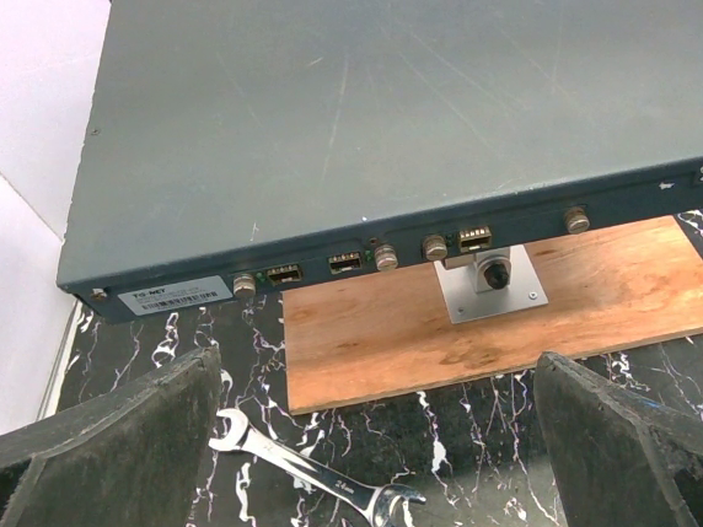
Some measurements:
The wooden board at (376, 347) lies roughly thirty-eight centimetres from the fingertips.
